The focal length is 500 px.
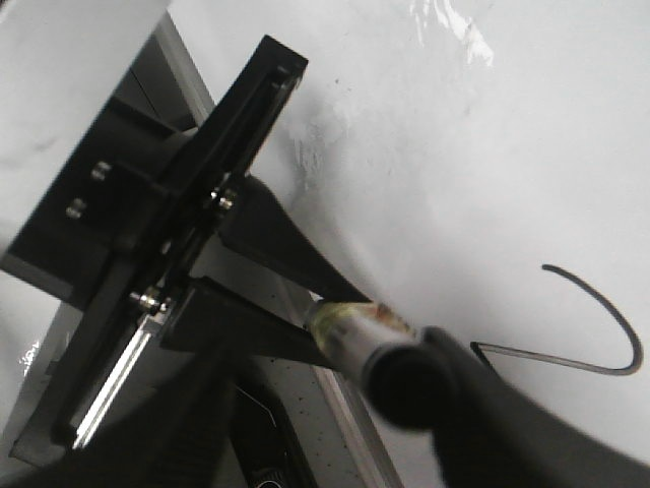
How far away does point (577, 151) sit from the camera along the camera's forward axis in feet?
0.597

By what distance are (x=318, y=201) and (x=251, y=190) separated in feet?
0.356

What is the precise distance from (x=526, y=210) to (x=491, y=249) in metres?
0.021

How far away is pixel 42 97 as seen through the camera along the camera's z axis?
0.264 feet

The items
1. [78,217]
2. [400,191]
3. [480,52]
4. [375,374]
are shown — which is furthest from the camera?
[400,191]

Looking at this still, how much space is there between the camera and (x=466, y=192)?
0.693 ft

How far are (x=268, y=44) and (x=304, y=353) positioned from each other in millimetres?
107

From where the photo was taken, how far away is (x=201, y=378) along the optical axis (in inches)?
3.49

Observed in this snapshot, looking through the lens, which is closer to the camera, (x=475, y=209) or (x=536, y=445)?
(x=536, y=445)

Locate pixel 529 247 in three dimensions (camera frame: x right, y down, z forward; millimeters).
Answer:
(78, 5, 195)

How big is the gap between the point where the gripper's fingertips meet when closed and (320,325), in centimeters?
3.7

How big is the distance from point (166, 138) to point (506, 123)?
0.130 m

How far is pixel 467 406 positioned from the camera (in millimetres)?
84

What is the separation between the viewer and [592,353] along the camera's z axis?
18.1 centimetres

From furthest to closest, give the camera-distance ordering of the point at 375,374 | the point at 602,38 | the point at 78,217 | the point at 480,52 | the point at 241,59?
the point at 241,59, the point at 480,52, the point at 602,38, the point at 78,217, the point at 375,374

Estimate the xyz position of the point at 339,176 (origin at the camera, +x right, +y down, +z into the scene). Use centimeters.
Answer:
(0.6, -3.0, 25.8)

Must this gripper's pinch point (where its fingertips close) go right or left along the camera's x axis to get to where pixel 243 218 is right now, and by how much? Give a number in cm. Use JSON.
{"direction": "left", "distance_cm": 2.8}

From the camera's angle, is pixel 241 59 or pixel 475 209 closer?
pixel 475 209

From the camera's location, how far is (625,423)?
175 millimetres

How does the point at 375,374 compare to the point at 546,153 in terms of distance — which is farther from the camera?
the point at 546,153

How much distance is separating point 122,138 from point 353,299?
8.8cm

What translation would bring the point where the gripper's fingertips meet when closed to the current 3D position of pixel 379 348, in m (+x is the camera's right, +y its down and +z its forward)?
(0.010, -0.008, -0.013)

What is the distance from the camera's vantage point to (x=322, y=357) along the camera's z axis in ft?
0.546

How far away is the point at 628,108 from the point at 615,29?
0.028m

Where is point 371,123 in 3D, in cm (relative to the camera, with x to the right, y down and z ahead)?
(2.1, -5.4, 24.4)

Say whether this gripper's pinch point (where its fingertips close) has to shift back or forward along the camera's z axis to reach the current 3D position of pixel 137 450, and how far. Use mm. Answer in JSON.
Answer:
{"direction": "back", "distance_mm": 49}

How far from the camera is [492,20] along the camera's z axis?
20.2cm
